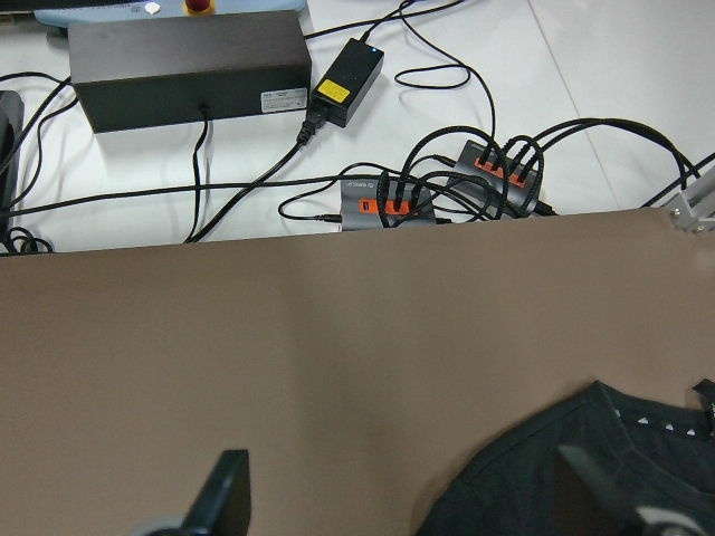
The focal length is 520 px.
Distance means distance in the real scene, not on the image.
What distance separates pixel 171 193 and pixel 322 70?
0.230 meters

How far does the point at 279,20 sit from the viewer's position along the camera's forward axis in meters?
0.557

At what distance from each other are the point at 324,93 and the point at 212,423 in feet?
1.195

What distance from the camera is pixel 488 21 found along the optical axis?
710mm

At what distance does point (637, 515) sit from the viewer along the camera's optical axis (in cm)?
10.6

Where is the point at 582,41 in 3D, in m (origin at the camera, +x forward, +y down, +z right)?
(0.715, -0.316, 0.310)

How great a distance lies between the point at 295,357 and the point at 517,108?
1.418 ft

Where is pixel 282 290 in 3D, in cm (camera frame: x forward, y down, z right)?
(41.3, 1.6, -6.0)

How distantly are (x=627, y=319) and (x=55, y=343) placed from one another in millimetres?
451

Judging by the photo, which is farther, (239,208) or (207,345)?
(239,208)

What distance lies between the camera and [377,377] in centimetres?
38.7

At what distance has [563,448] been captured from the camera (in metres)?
0.136

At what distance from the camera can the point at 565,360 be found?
0.416m

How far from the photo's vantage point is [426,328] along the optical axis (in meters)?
0.413

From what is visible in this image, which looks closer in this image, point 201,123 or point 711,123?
point 201,123

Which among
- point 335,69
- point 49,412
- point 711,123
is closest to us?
point 49,412

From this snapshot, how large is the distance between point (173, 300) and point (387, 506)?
0.214 metres

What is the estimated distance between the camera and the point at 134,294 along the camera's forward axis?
39.6 cm

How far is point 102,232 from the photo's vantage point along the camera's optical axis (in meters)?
0.487

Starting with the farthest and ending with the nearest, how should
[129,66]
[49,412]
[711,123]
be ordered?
[711,123] > [129,66] > [49,412]

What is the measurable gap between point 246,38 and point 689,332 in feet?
1.651

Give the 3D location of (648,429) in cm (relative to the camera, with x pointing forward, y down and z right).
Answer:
(38.4, 11.7, 21.5)

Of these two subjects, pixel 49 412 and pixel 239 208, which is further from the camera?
pixel 239 208
